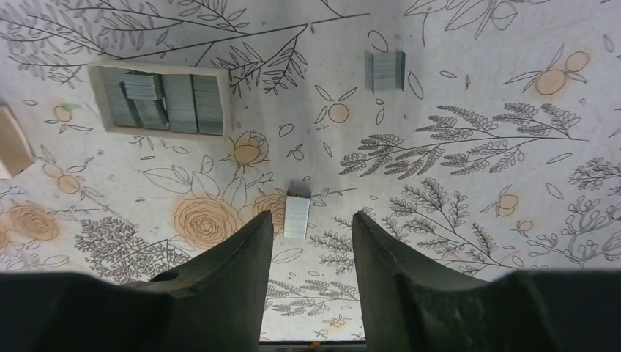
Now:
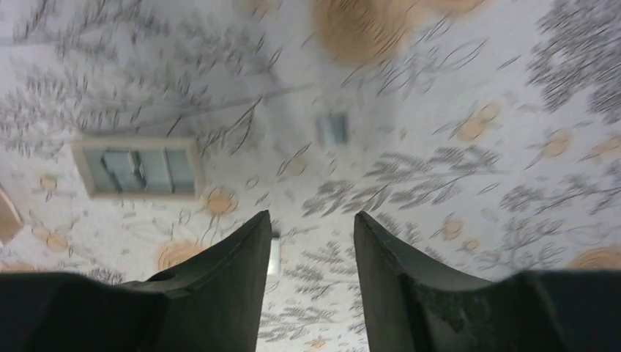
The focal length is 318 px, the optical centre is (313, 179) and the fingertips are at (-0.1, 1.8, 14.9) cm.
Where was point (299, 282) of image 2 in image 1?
[325, 252]
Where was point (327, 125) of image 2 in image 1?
[380, 64]
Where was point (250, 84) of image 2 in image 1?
[297, 6]
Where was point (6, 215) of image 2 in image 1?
[16, 146]
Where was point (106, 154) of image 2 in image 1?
[126, 77]
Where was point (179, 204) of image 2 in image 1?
[203, 148]
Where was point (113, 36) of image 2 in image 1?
out of view
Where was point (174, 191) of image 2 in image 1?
[199, 130]
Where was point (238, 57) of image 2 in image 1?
out of view
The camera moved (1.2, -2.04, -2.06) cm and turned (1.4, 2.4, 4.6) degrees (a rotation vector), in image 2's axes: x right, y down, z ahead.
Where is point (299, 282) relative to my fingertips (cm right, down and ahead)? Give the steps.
In image 1: (325, 252)
Lens distortion: small
With the camera's turn undone = (325, 252) rotated by (-1.4, -2.4, -4.6) degrees = (318, 259)
Shift in y = 259 - 282 = -23 px
Pixels from centre = 259 - 179 = 80 px
Depth = (focal length * move down - pixels from centre * move ahead) / shift = (318 * (-2.04) - 80 * (-2.06)) / (-23) = (-648.72 - (-164.8)) / (-23) = -483.92 / (-23) = 21.0 cm
Right of the camera = (x - centre x) * depth / focal length = (299 - 313) * 21.0 / 318 = -0.9 cm
Down from the camera = (y - centre y) * depth / focal length = (282 - 179) * 21.0 / 318 = 6.8 cm
From the fingertips = (right, down, depth) - fingertips = (-0.9, 6.8, 21.0) - (-0.1, 1.8, 14.9) = (-0.8, 5.0, 6.1) cm
If I closed now, would that point be between the fingertips? no
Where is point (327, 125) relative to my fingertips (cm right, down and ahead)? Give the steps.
In image 1: (380, 64)
Lens distortion: small
With the camera's turn undone = (380, 64) rotated by (-1.4, -2.4, -4.6) degrees = (357, 69)
Shift in y = 69 - 125 = -56 px
Pixels from centre = 69 - 179 = -110 px
Depth = (focal length * move down - pixels from centre * move ahead) / shift = (318 * (-2.04) - (-110) * (-2.06)) / (-56) = (-648.72 - 226.6) / (-56) = -875.32 / (-56) = 15.6 cm
Right of the camera = (x - centre x) * depth / focal length = (327 - 313) * 15.6 / 318 = 0.7 cm
Down from the camera = (y - centre y) * depth / focal length = (125 - 179) * 15.6 / 318 = -2.6 cm
From the fingertips = (right, down, depth) - fingertips = (0.7, -2.6, 15.6) - (-0.1, 1.8, 14.9) = (0.8, -4.4, 0.7) cm
If I closed now, would that point be between the fingertips? no
